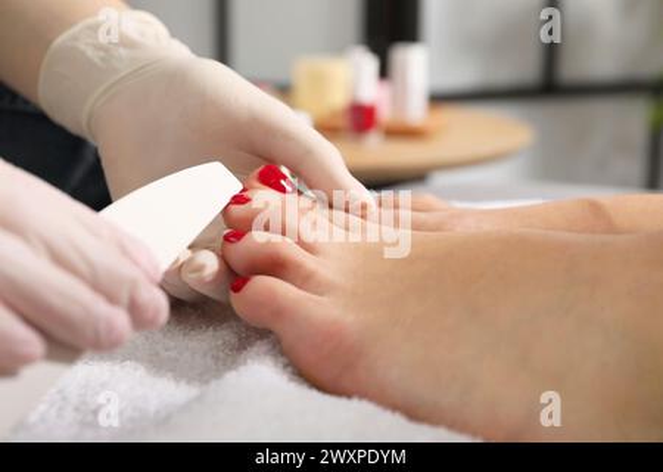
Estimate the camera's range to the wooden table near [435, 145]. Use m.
Around 1.371 m.
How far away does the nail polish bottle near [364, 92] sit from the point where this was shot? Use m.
Around 1.438 m.
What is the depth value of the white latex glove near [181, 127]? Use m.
Around 0.796 m.
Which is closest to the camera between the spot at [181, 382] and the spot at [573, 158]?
The spot at [181, 382].
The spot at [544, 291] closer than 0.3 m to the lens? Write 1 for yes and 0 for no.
0
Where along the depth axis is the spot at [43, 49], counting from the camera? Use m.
Around 0.837 m.
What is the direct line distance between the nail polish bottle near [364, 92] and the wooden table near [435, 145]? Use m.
Around 0.107 m.
